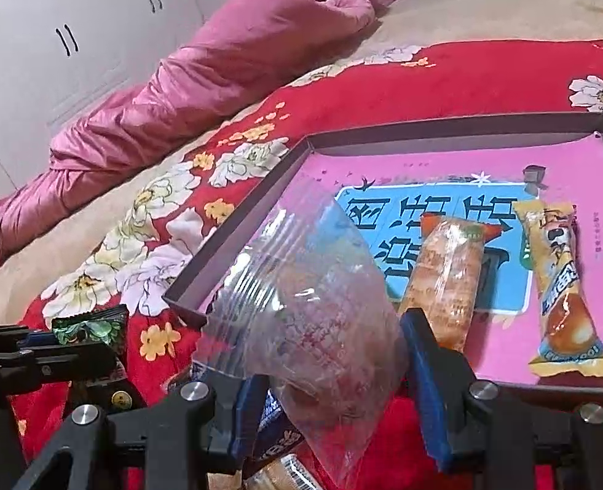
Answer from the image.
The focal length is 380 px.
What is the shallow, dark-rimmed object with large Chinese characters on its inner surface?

It is an open box or box lid.

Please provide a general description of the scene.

A black gripper holds a clear plastic package above a bed with floral bedding. An open, shallow box containing wrapped snacks rests on the bed, and more wrapped items lie nearby. A rumpled cover and white cabinet doors are visible in the background.

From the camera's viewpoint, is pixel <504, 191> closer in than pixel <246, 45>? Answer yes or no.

Yes

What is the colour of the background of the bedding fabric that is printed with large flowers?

The background of the fabric is red.

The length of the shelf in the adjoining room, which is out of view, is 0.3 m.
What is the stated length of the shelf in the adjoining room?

0.3 m

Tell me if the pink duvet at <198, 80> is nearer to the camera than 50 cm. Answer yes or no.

No

